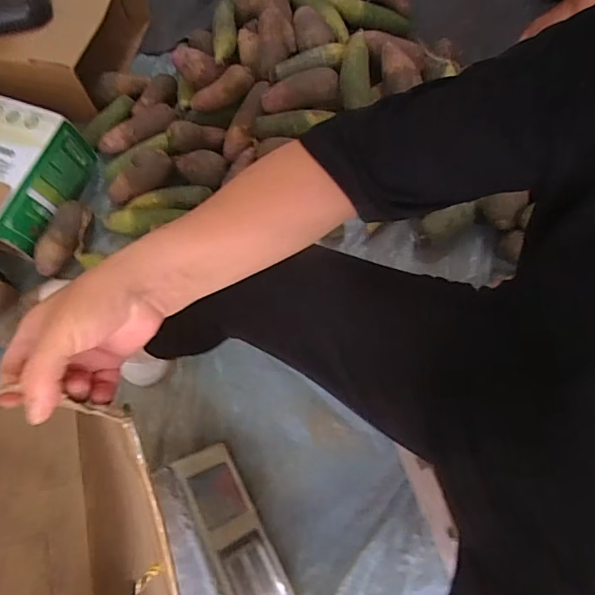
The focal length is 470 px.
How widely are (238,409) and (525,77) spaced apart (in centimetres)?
85.1

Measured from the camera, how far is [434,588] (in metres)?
0.72

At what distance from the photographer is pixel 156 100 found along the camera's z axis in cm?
103.4

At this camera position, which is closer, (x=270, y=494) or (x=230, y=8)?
(x=270, y=494)

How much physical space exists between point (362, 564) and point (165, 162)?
78.5 centimetres

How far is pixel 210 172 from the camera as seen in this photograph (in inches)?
37.11

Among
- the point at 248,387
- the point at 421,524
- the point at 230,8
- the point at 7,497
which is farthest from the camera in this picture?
the point at 230,8

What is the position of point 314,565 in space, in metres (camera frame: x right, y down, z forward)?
(0.024, 0.392, 0.732)

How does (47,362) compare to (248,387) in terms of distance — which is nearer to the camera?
(47,362)

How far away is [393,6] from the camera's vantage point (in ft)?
3.64

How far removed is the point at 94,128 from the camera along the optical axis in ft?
3.40

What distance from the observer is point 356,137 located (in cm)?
93.7

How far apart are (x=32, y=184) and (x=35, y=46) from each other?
31.5 centimetres

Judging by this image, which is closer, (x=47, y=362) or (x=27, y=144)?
(x=47, y=362)

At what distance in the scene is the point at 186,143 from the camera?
0.94 meters

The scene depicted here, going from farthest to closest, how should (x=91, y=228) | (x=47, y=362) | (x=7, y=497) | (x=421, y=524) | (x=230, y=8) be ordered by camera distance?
(x=230, y=8) → (x=91, y=228) → (x=421, y=524) → (x=7, y=497) → (x=47, y=362)

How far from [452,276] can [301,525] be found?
52.7cm

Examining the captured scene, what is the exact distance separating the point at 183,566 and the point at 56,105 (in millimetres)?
973

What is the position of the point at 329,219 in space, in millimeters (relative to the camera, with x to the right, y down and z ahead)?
(25, -62, 366)

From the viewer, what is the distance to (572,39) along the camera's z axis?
87.8cm

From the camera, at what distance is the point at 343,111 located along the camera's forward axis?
88.3 centimetres

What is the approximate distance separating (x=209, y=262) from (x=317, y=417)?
53.4cm

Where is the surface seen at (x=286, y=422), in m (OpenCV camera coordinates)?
(-0.020, 0.206, 0.804)
